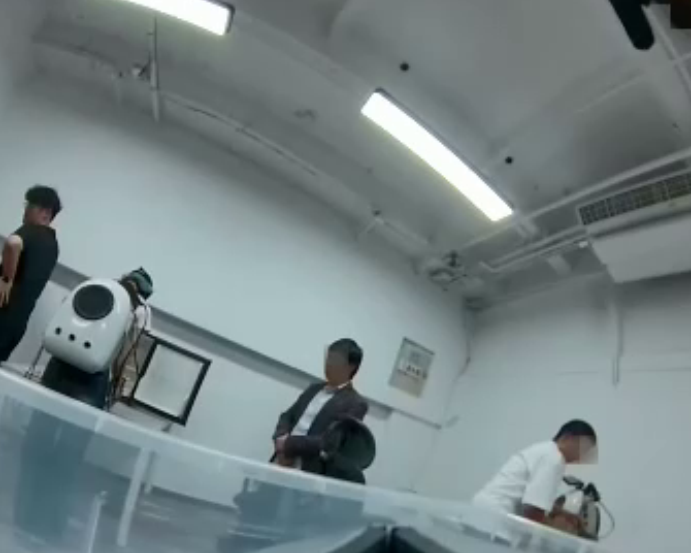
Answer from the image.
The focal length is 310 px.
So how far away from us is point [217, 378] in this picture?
8.0 feet
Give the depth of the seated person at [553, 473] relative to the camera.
3.3 feet
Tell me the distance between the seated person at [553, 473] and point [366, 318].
7.2 feet
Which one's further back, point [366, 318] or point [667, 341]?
Point [366, 318]
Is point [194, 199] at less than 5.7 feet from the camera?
No
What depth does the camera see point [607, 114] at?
5.5 feet
